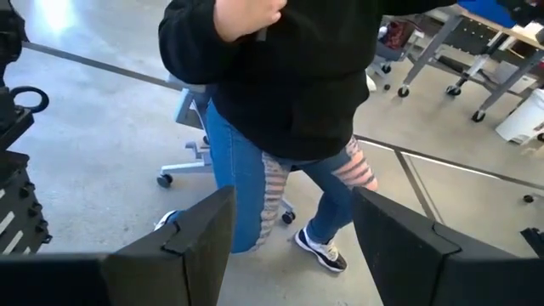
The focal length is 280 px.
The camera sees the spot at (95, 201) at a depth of 1161 millimeters.
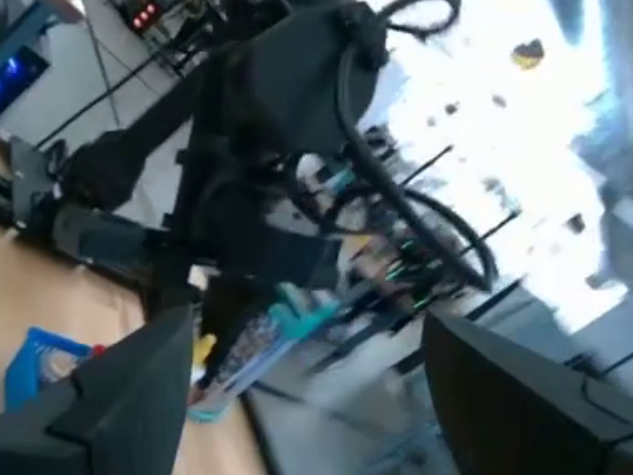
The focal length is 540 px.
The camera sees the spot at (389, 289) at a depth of 3766 millimeters.
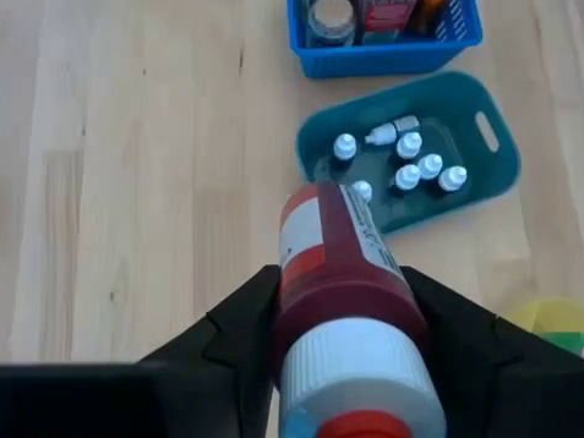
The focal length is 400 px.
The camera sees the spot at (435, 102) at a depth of 326 millimeters.
